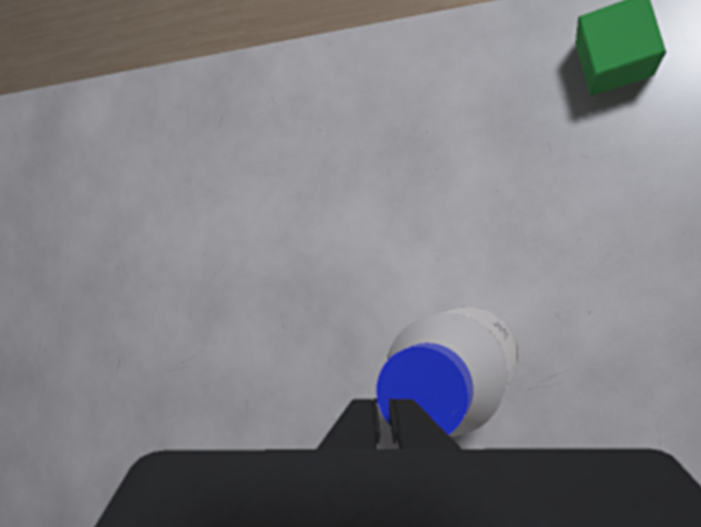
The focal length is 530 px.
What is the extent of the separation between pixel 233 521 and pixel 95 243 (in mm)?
357

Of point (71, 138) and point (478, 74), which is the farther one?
point (71, 138)

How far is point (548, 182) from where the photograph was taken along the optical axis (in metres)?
0.280

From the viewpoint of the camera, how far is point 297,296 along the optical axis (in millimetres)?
328

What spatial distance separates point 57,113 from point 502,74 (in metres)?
0.327

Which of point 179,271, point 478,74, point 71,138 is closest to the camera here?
point 478,74

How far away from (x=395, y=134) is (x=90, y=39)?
1301 mm

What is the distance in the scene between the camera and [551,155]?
28.0 centimetres

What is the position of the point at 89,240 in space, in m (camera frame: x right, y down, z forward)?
(-0.190, -0.017, 0.388)

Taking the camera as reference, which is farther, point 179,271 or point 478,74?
point 179,271

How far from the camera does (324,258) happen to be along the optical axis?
323 millimetres

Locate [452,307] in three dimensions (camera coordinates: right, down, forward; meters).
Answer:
(0.056, 0.024, 0.295)

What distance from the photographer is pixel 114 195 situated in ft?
1.252

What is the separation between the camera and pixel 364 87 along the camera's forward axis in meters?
0.318

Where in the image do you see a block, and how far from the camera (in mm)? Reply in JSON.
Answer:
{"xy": [619, 44], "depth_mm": 243}

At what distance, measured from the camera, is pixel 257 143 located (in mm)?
342

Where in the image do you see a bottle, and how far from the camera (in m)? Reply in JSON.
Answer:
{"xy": [446, 371], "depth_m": 0.168}

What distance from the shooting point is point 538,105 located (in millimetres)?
283

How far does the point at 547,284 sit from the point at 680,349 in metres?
0.067
